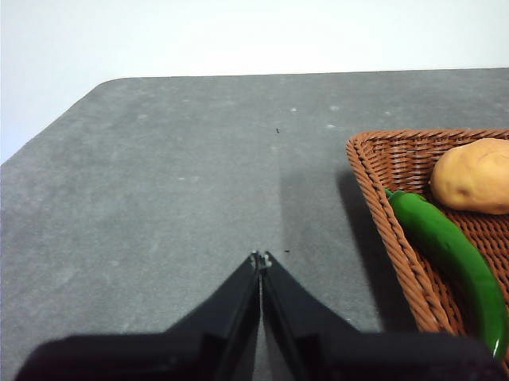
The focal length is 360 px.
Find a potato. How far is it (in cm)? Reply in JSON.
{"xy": [476, 175], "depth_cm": 29.1}
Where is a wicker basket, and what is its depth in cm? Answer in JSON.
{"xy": [374, 191], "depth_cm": 26.9}
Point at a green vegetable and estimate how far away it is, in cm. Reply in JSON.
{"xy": [453, 254], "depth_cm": 24.3}
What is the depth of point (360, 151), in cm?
31.9
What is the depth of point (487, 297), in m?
0.216
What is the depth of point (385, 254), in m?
0.302
